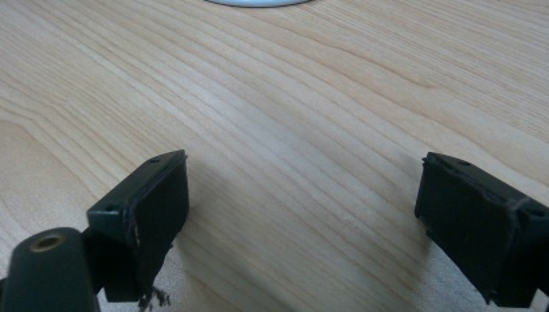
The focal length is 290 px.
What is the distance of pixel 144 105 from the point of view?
0.422 feet

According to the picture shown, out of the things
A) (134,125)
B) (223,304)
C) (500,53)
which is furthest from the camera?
(500,53)

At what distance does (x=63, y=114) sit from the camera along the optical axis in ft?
0.415

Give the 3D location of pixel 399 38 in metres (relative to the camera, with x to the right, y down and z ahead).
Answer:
(0.065, -0.061, 0.150)

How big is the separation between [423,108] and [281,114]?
6.4 cm

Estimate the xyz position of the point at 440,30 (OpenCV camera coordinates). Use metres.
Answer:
(0.088, -0.066, 0.153)

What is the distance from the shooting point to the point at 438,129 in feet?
0.411

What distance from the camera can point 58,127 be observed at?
0.404 feet

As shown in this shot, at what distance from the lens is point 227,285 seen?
10.0 centimetres

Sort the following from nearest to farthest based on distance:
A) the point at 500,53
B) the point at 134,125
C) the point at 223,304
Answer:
1. the point at 223,304
2. the point at 134,125
3. the point at 500,53

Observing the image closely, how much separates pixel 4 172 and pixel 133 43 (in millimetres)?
79

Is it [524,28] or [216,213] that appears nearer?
[216,213]

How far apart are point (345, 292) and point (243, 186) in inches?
2.05

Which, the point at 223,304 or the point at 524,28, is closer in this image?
the point at 223,304

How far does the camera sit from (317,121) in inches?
4.99

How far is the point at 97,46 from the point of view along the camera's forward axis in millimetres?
145

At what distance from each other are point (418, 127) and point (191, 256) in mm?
106

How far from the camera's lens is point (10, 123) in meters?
0.125

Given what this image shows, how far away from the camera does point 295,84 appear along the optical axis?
0.136 meters

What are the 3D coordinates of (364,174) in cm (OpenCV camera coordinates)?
(3.6, 0.7, 11.6)

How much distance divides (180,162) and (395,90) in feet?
0.333

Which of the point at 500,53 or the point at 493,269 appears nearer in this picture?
the point at 493,269

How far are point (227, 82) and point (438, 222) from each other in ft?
0.333
